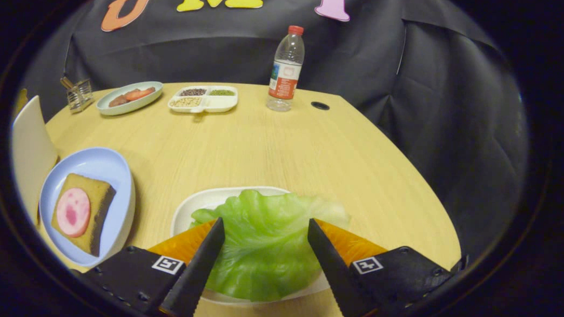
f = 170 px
The camera sees the pale green plate seen at (129, 97) at a depth of 30.0cm.
The camera sees the worktop seen at (273, 146) at a depth of 28.3cm.
The camera sees point (164, 128) at a depth of 27.3cm.
The camera sees the leafy greens seen at (267, 245) at a depth of 12.5cm.
The camera sees the divided dish seen at (203, 99) at a depth of 35.6cm.
The camera sees point (317, 78) at a depth of 67.7cm.
From the look of it, point (165, 181) is 18.2cm from the camera.
The additional distance from the camera to point (222, 236), beyond point (203, 269), is 4.7cm.
